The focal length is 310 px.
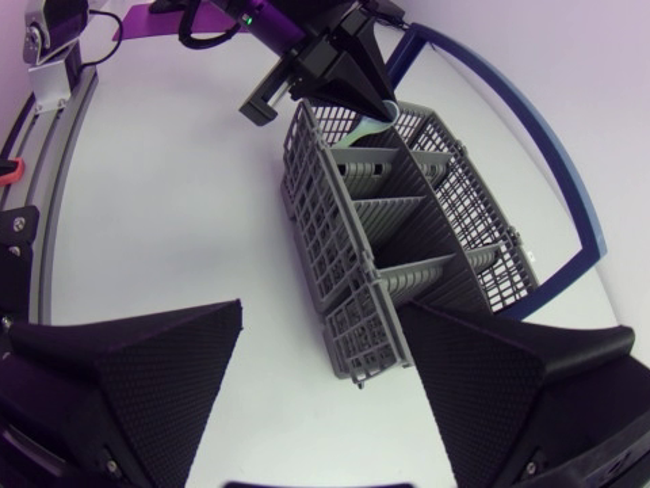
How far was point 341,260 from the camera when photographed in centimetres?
20.5

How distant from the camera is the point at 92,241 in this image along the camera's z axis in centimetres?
23.2

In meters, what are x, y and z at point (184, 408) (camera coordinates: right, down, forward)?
(-0.037, 0.044, 0.068)

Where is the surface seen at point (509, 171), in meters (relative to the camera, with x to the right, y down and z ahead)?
(0.369, -0.140, 0.524)

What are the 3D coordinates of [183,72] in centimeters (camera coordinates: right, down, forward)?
(-22.1, -26.3, 38.8)

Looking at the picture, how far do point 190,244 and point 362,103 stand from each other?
0.193 m

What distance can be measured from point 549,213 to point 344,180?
0.511 metres

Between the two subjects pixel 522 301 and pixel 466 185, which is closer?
pixel 522 301

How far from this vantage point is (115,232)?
0.805 ft

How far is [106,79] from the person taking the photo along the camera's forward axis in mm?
339

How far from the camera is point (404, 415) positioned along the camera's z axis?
0.796 feet

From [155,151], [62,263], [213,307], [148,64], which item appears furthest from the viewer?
[148,64]

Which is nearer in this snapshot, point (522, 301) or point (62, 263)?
point (522, 301)

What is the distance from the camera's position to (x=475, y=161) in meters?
0.492

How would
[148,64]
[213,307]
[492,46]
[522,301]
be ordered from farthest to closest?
[492,46] → [148,64] → [522,301] → [213,307]

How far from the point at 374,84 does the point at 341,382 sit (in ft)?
0.820

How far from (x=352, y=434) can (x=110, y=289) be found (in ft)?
0.790

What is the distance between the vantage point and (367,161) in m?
0.246

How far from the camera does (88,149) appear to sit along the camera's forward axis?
0.904 feet

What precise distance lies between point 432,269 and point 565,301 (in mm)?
381

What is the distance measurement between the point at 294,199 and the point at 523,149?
641mm

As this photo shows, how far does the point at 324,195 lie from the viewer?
0.707ft
